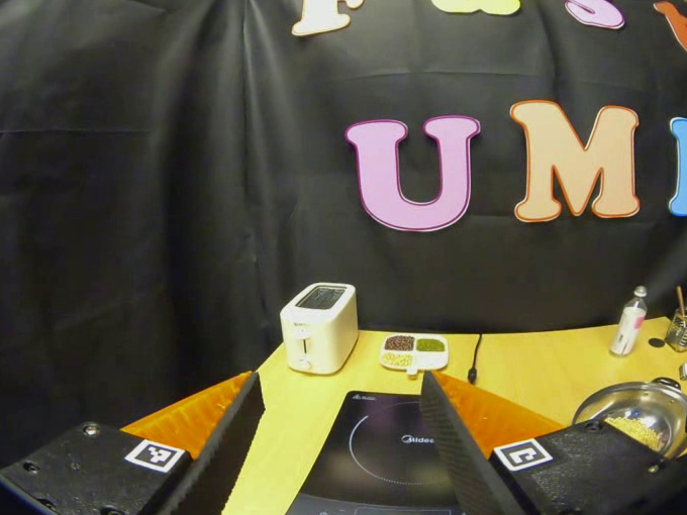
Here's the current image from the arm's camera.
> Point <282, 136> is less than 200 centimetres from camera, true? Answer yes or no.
Yes
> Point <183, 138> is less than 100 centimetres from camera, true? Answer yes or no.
Yes
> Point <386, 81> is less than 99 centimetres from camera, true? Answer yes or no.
Yes
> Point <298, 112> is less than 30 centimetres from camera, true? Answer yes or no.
No
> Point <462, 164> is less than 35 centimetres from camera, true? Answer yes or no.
No
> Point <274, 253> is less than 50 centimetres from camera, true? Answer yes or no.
No
